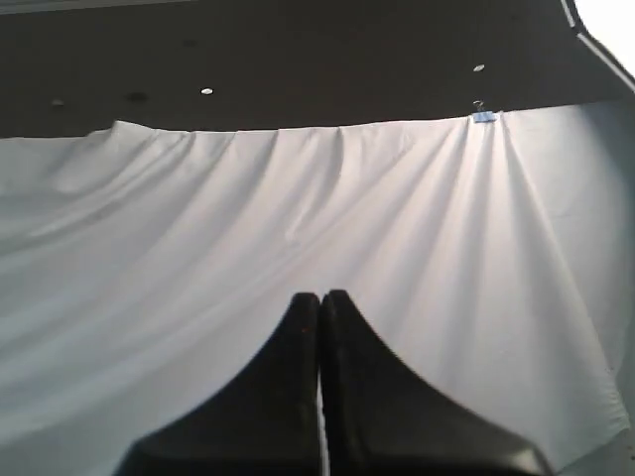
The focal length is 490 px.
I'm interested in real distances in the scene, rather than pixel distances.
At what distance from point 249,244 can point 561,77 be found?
0.79 meters

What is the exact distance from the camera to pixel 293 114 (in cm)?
106.8

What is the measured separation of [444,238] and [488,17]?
17.41 inches

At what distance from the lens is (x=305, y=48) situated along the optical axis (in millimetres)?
985

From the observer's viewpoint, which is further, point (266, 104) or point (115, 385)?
point (266, 104)

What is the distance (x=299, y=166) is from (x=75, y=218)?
1.247ft

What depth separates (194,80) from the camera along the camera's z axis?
3.344 ft

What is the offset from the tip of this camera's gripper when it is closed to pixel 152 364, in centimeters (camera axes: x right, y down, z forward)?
(-24.9, 19.3, 62.5)

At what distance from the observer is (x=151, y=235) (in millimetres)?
802

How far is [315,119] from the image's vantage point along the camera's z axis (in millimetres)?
1079

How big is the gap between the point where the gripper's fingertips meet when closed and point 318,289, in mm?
707

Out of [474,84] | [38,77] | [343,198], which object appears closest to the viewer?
[343,198]

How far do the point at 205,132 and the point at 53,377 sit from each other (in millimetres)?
488

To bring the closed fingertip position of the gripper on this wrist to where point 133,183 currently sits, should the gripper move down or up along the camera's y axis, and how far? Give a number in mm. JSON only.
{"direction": "up", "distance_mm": 86}

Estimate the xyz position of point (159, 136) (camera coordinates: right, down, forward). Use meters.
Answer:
(-0.282, -0.144, 0.884)

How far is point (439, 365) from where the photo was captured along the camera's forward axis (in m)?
0.89

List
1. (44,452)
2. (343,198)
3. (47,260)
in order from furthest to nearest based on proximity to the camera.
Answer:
(343,198)
(47,260)
(44,452)

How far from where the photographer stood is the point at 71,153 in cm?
84.4

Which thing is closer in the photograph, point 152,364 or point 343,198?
point 152,364

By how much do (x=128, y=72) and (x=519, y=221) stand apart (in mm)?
819

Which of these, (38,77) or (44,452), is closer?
(44,452)

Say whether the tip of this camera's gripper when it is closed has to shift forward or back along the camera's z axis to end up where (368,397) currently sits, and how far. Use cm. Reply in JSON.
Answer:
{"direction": "back", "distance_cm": 5.0}

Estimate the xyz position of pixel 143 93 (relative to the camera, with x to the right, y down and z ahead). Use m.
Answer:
(-0.356, -0.252, 1.014)

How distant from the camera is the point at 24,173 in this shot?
2.680 feet

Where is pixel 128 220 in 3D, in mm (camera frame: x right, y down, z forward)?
(-306, 8, 803)

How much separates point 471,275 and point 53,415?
0.72 metres

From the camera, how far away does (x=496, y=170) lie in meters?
0.96
